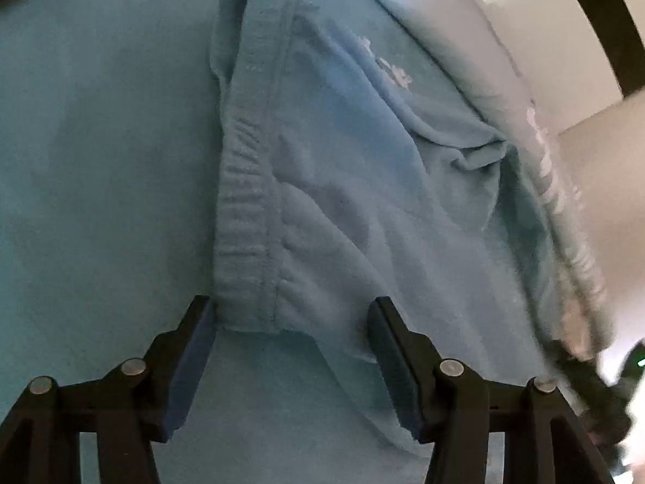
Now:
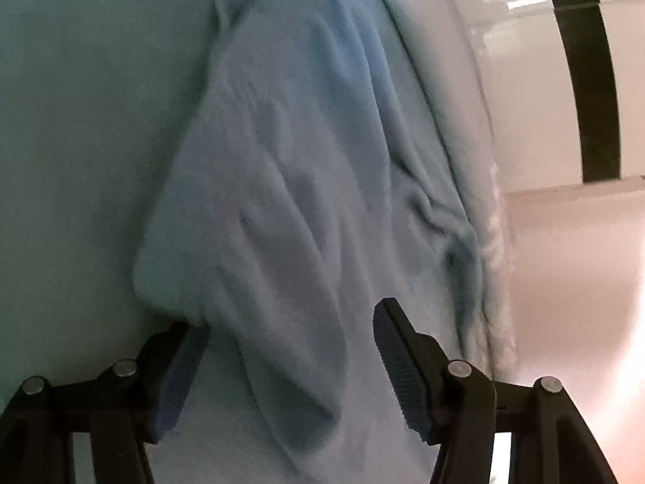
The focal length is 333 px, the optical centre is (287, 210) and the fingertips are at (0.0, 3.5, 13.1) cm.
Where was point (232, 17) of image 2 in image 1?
[226, 71]
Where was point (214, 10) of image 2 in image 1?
[210, 69]
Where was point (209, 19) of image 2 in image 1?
[211, 76]
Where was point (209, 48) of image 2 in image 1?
[218, 102]
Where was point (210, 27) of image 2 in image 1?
[213, 83]
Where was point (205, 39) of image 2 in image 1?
[213, 94]
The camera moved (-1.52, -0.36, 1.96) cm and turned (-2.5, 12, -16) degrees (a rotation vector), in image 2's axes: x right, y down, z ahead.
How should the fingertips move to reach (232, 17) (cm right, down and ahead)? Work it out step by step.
In image 1: (226, 71)
Lens distortion: too large to triangulate
Depth ≈ 15.0 cm
Right of the camera ≈ -2.8 cm
Down from the camera ≈ -10.0 cm
From the fingertips = (right, down, depth) - fingertips = (-2.8, -10.0, 15.0) - (0.0, 3.5, 13.1) = (-2.8, -13.5, 1.9) cm
Would closing now pinch that exact spot? no
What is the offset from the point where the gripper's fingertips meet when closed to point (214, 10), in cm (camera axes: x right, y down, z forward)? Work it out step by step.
In image 1: (210, 69)
Lens distortion: too large to triangulate
Depth ≈ 14.2 cm
Right of the camera ≈ -3.6 cm
Down from the camera ≈ -10.0 cm
From the fingertips = (right, down, depth) - fingertips = (-3.6, -10.0, 14.2) - (0.0, 3.5, 13.1) = (-3.6, -13.5, 1.1) cm
Would closing now pinch that exact spot? no
